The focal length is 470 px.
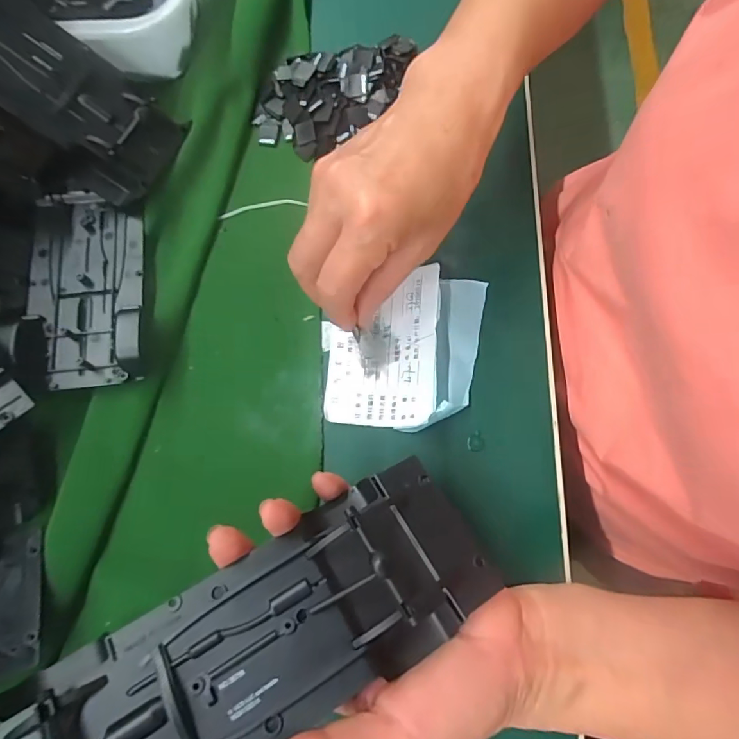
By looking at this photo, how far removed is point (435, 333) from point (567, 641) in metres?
0.166

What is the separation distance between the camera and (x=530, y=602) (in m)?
0.225

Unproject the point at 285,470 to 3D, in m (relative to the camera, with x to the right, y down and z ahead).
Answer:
(-0.050, 0.060, 0.275)

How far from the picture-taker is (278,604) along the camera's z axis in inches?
7.66

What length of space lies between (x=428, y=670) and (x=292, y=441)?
139 millimetres

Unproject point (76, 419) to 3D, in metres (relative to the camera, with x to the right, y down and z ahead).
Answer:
(-0.181, 0.031, 0.288)

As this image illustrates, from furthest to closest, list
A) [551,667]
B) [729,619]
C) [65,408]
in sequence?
[65,408] > [729,619] > [551,667]

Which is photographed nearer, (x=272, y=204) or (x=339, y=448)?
(x=339, y=448)

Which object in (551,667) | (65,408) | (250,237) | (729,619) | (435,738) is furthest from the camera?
(250,237)

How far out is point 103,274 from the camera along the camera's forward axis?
0.297 m

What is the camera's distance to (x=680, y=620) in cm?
22.6

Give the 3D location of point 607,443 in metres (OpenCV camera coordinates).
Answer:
(0.143, 0.045, 0.280)

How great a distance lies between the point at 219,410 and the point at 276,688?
0.515 feet

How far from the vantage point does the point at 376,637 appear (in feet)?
0.611

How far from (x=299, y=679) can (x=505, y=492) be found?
0.142 meters

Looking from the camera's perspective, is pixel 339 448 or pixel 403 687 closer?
pixel 403 687

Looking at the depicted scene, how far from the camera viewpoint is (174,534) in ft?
0.877

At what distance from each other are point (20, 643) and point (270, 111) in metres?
0.355

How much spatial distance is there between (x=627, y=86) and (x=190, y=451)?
1.309m

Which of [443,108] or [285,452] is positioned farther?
[285,452]

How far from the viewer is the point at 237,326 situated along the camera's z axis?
0.990 feet

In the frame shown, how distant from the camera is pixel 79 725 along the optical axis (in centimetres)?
17.4

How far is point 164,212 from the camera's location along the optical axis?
31.3cm
